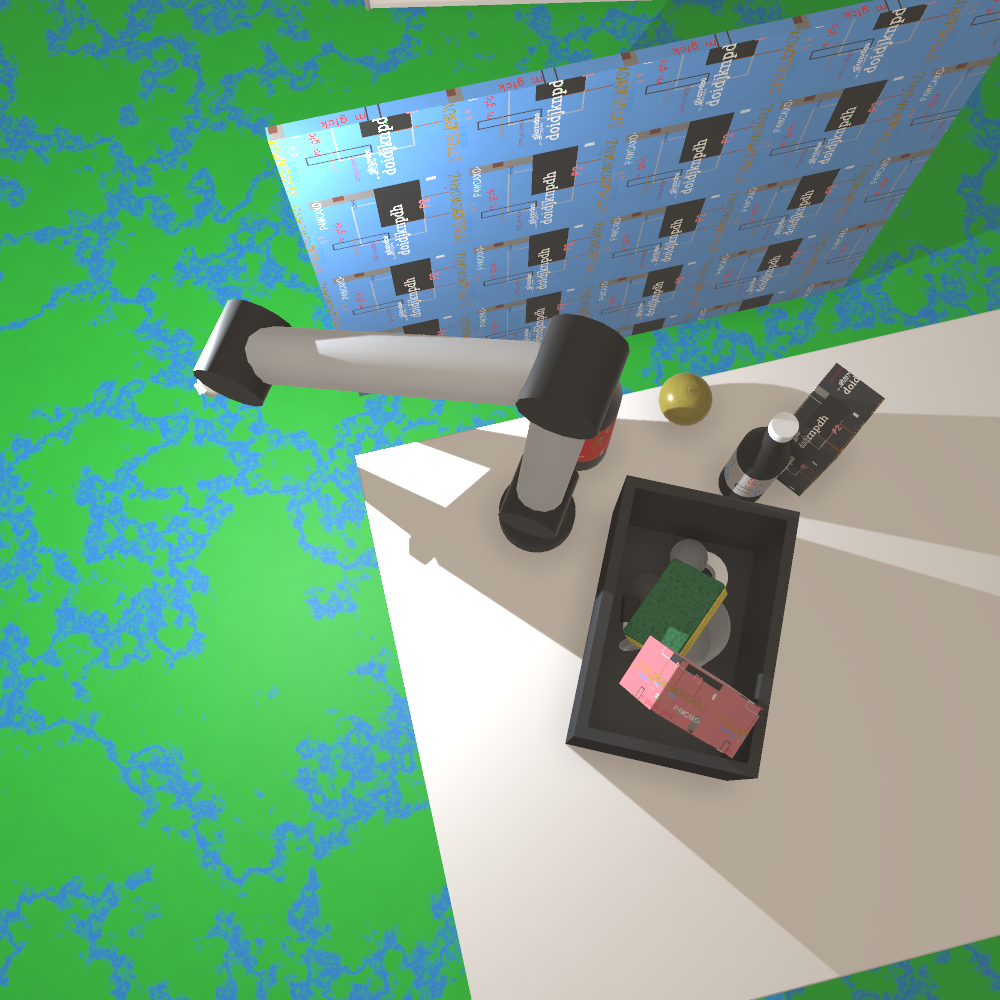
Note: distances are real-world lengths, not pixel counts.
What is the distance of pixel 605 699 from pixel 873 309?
1242mm

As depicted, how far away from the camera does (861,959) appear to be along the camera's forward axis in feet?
4.181

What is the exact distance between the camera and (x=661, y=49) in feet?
4.470

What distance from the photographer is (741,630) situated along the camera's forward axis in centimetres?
137.3

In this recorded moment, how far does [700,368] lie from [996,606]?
92.4 cm

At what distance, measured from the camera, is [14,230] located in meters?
2.272

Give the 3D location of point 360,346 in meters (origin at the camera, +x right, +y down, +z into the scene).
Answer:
(-0.128, -0.140, 1.001)

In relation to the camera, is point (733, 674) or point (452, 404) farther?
point (452, 404)

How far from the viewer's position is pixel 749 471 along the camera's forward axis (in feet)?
4.250

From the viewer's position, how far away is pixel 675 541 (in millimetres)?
1404

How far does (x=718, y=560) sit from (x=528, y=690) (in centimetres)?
28.9

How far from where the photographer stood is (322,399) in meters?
2.171

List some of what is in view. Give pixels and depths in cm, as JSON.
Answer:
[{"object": "bottle", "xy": [759, 459], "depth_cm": 126.8}, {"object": "ball", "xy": [690, 553], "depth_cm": 133.1}]

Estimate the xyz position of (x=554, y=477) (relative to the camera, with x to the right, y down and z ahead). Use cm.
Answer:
(5.6, -2.3, 113.4)

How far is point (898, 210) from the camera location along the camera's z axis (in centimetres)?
227.7

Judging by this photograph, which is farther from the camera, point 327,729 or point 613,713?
point 327,729

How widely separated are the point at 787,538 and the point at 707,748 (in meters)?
0.288

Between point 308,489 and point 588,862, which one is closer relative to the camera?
point 588,862
